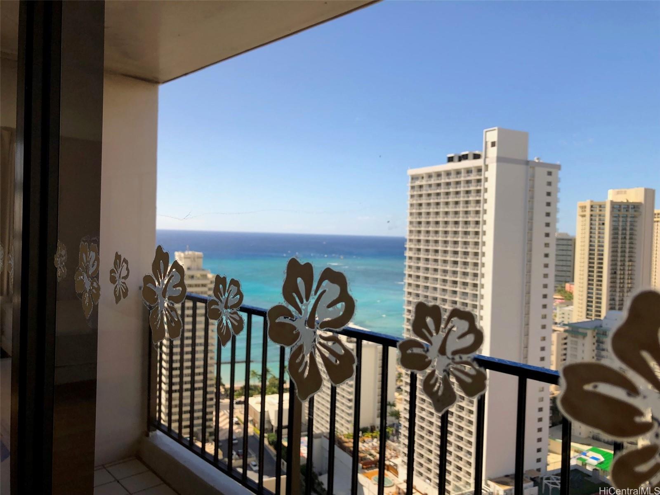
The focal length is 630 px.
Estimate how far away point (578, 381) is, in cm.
218.6
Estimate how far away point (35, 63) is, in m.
4.83
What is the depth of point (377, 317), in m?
2.85
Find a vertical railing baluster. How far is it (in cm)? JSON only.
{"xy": [246, 393], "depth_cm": 394.1}
